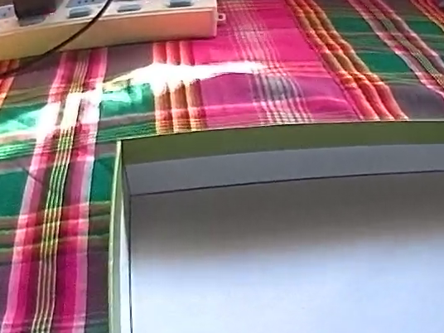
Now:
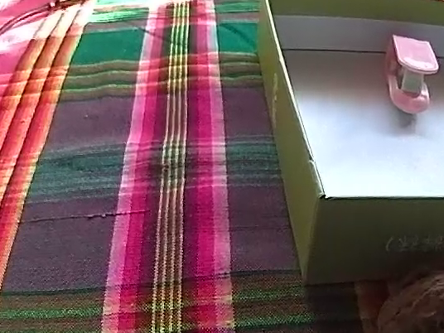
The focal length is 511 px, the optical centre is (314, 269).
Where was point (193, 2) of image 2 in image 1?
[78, 128]
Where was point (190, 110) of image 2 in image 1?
[59, 280]
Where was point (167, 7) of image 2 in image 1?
[53, 137]
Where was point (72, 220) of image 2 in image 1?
out of view
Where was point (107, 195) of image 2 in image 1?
out of view
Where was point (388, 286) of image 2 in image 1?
out of view
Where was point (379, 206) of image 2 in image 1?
out of view
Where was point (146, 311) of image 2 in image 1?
out of view
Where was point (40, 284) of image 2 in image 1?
out of view
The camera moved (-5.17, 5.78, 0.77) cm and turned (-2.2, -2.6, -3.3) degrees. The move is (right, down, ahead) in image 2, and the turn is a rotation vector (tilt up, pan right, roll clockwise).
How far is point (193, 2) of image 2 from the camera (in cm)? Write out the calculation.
Same point in image 1: (78, 128)
Lens distortion: too large to triangulate
Estimated depth ≈ 27.3 cm
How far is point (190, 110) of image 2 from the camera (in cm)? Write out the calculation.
Same point in image 1: (59, 280)
Lens distortion: too large to triangulate
Estimated depth ≈ 20.4 cm
